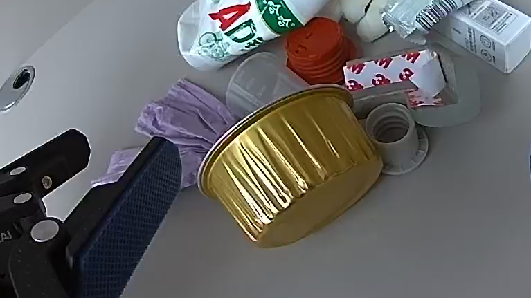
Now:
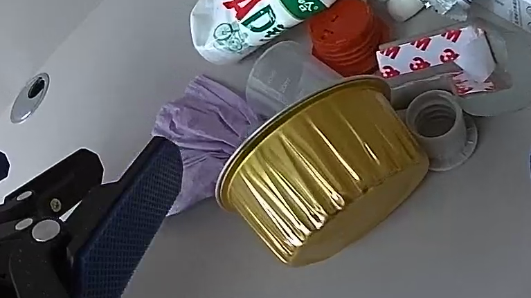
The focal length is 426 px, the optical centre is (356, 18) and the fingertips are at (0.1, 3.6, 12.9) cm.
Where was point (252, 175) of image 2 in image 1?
[231, 162]
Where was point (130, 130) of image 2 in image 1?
[115, 124]
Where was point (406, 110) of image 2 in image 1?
[365, 119]
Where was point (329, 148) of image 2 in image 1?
[298, 143]
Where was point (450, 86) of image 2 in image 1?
[405, 100]
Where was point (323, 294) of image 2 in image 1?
[287, 275]
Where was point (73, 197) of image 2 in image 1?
[62, 175]
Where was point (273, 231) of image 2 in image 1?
[246, 211]
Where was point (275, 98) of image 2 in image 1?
[252, 102]
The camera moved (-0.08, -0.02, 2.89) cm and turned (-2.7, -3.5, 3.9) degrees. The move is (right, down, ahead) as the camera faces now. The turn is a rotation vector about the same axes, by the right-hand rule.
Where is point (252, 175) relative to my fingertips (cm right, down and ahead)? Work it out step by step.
Same point in image 1: (231, 162)
Lens distortion: noticeable, but triangulation still works here
With the camera's turn undone = (231, 162) rotated by (2.7, 3.5, -3.9) degrees = (269, 145)
Parallax in y = 145 - 175 = -30 px
Pixels from centre = 145 - 18 = 127 px
Depth = (focal length * move down - pixels from centre * move ahead) / parallax = (426 * (-0.02) - 127 * 2.89) / (-30) = (-8.52 - 367.03) / (-30) = -375.55 / (-30) = 12.5 cm
Right of the camera ≈ -3.3 cm
Down from the camera ≈ 5.0 cm
From the fingertips = (right, down, depth) - fingertips = (-3.3, 5.0, 12.5) - (0.1, 3.6, 12.9) = (-3.4, 1.4, -0.4) cm
Is that point where the fingertips would close? maybe
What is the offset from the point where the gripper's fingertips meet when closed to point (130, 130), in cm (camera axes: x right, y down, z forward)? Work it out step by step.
Same point in image 1: (115, 124)
Lens distortion: too large to triangulate
Depth by eye ≈ 25.8 cm
Right of the camera ≈ -15.7 cm
Down from the camera ≈ 7.8 cm
From the fingertips = (right, down, depth) - fingertips = (-15.7, 7.8, 25.8) - (0.1, 3.6, 12.9) = (-15.8, 4.2, 12.9) cm
Is that point where the fingertips would close? no
